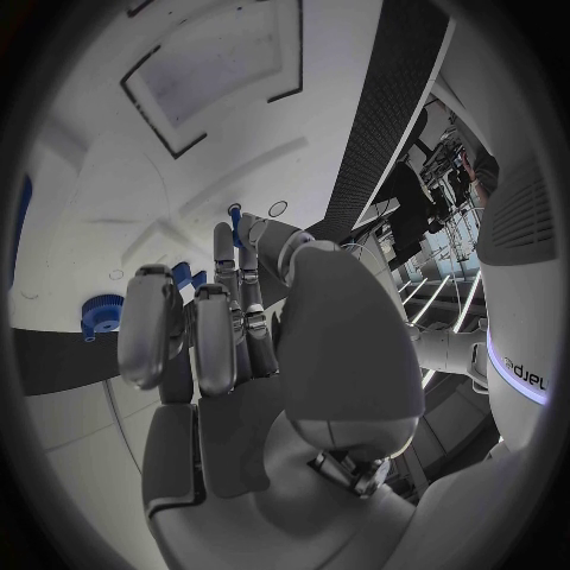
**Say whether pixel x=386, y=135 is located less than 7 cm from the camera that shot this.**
No.

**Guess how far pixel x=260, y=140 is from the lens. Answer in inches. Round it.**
4 in.

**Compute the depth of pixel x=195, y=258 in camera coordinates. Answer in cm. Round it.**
17 cm.

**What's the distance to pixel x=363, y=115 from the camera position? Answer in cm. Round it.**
11 cm.

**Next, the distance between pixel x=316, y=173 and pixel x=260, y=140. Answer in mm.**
81 mm.

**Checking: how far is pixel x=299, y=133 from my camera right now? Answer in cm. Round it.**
10 cm.

